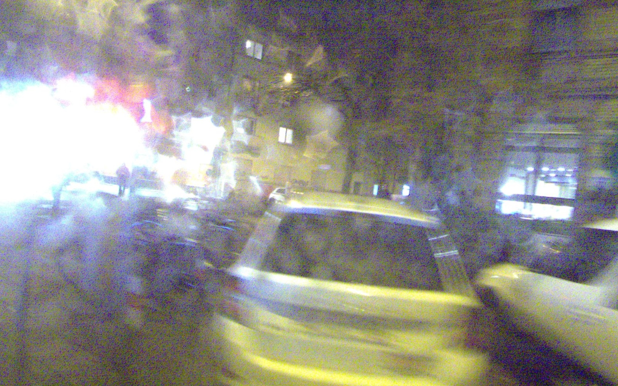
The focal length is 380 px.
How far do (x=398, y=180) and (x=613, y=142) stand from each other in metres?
33.6

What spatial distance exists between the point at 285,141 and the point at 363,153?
905 cm

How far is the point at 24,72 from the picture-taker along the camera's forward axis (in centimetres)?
2445

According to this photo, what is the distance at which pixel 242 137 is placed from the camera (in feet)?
103

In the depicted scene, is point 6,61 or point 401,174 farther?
point 401,174

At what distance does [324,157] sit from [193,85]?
34025 mm

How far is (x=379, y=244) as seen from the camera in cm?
301

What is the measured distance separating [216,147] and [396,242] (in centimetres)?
2905

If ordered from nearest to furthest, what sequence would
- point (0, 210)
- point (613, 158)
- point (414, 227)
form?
point (414, 227) → point (613, 158) → point (0, 210)

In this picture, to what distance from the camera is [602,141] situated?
30.0 feet

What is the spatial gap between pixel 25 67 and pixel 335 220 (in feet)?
96.8

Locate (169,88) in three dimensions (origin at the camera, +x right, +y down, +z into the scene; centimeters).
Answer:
(-106, -76, 293)

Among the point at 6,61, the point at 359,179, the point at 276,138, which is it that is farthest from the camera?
the point at 359,179

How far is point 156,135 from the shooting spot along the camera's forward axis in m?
28.7

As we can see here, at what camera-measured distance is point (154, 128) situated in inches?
1126

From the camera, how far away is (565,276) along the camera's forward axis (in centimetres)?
299

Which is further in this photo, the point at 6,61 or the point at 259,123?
the point at 259,123

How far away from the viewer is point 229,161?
3182 centimetres

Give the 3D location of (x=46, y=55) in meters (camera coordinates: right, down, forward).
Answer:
(-5.35, -2.69, 7.94)

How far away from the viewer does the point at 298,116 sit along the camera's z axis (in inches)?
1382

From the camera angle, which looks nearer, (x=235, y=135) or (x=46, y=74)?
(x=46, y=74)

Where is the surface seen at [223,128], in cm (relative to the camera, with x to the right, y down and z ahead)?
(-694, -509, 3142)

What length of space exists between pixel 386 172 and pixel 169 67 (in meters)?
32.7
